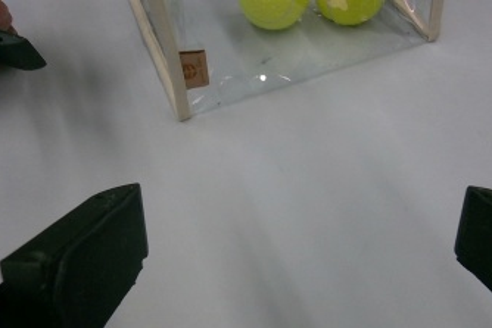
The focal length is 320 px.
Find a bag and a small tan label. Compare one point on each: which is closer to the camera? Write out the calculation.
Bag: pixel (286, 50), depth ≈ 29.4 cm
Small tan label: pixel (192, 69), depth ≈ 22.3 cm
Compare the depths: 22.3 < 29.4
Closer: small tan label
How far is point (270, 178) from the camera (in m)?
0.23
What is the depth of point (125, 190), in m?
0.08
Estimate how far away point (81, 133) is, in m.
0.25
